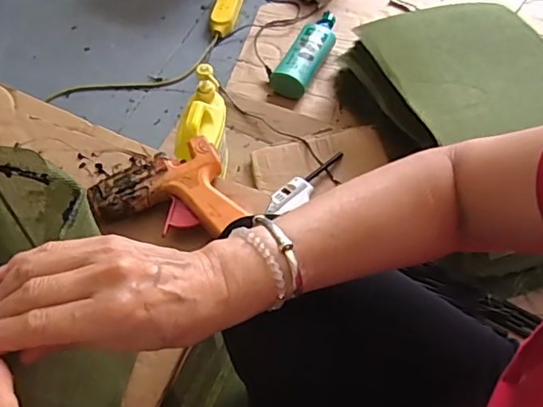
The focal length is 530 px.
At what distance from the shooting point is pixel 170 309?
28.5 cm

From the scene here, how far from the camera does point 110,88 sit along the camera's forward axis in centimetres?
121.6

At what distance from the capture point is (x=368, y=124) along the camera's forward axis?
111.2cm

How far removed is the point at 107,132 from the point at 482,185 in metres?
0.486

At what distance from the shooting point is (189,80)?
1222 mm

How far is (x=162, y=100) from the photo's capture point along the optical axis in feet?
3.902

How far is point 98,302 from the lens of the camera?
259 mm

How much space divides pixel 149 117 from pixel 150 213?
608 millimetres

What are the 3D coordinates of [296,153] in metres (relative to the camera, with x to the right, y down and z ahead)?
(0.047, -0.100, 1.079)

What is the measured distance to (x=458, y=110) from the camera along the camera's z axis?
0.972 meters

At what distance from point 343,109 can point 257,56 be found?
0.256 metres

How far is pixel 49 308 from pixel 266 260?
134 millimetres

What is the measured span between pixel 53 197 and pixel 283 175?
0.529 m

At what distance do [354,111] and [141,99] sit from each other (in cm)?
47.5

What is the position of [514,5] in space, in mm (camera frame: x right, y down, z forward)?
(613, -501, 1417)

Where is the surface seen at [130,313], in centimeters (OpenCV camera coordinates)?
(-7.2, 5.6, 25.9)

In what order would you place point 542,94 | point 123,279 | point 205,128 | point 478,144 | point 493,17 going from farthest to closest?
point 493,17
point 542,94
point 205,128
point 478,144
point 123,279

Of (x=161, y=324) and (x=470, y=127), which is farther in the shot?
(x=470, y=127)

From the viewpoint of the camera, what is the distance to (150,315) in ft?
0.888

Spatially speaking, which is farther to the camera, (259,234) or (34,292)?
(259,234)

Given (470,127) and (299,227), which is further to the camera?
(470,127)

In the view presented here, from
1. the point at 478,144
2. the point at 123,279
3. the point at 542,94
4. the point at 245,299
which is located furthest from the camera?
the point at 542,94

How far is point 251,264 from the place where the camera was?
0.332 m
